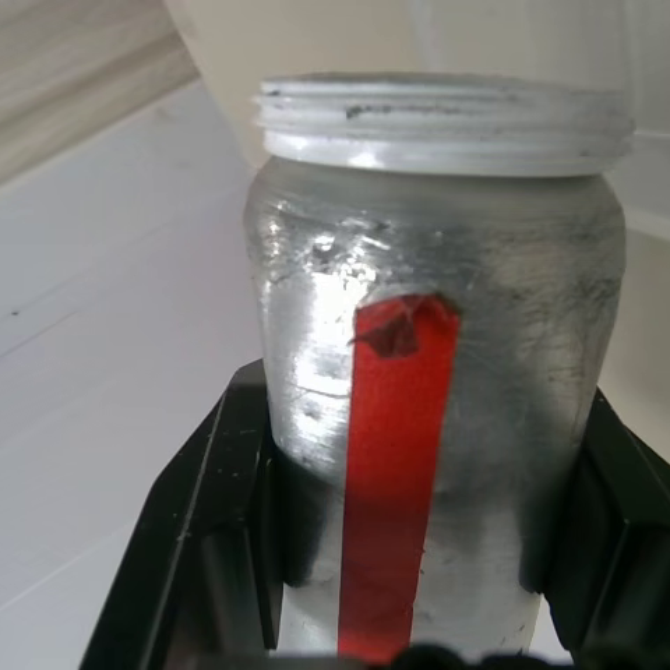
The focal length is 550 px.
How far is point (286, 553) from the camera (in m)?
0.074
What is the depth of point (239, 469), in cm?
6.5
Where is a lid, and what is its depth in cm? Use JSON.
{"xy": [432, 124], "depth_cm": 5.2}
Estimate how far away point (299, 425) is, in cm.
6.4
